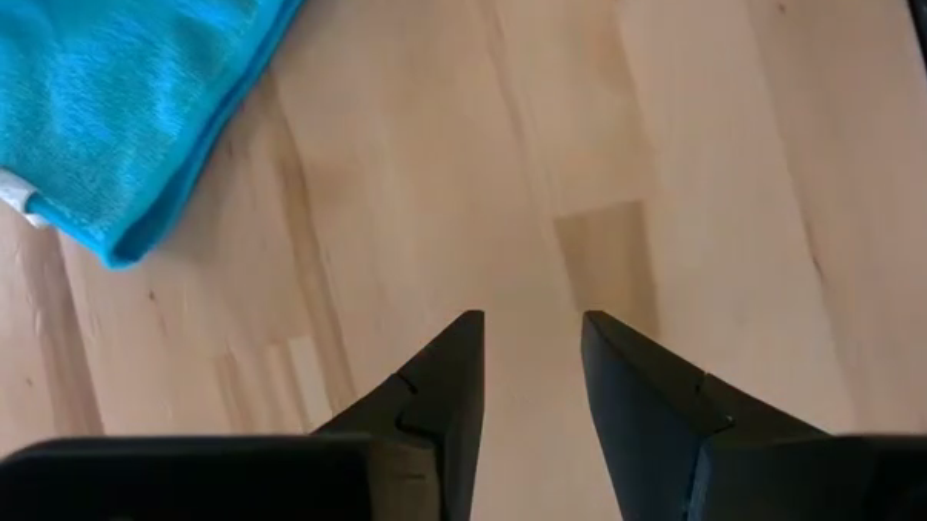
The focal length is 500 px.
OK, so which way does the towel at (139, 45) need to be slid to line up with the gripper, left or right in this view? right
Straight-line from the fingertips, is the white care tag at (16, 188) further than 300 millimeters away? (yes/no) no
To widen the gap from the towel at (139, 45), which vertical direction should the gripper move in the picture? down
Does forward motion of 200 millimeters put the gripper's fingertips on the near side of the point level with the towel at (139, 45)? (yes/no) no
